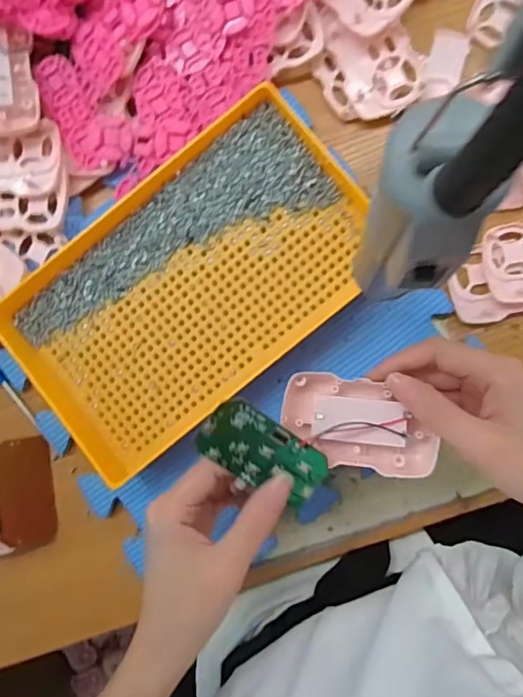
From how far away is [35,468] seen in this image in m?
0.396

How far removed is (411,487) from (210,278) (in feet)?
0.666

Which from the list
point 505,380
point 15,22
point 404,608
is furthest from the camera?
point 15,22

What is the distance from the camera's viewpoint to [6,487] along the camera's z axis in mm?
383

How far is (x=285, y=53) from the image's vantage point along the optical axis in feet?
1.231

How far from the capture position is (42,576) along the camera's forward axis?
0.400 m

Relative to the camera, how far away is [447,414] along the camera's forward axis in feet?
0.935

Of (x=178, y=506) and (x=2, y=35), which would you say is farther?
(x=2, y=35)

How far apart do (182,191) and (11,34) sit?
0.157m

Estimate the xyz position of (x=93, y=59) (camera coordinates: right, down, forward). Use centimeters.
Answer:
(-11.5, -19.7, 36.4)

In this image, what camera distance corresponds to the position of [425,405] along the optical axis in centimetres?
29.1

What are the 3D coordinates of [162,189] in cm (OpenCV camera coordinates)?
(-6.8, -10.8, 36.6)

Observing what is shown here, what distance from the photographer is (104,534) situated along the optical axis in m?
0.405

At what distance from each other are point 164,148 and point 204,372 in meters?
0.158

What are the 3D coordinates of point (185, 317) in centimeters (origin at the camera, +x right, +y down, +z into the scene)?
(-5.2, -2.2, 37.4)

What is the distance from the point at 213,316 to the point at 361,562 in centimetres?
20.1

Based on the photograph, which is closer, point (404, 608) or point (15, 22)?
point (404, 608)

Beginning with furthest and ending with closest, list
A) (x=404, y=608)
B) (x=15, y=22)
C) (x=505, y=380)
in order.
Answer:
(x=15, y=22), (x=404, y=608), (x=505, y=380)

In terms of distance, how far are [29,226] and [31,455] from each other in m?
0.167

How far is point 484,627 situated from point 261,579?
0.153 meters

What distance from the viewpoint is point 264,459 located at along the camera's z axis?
11.68 inches

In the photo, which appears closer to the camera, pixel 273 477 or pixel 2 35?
pixel 273 477

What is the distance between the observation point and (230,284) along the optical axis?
372mm
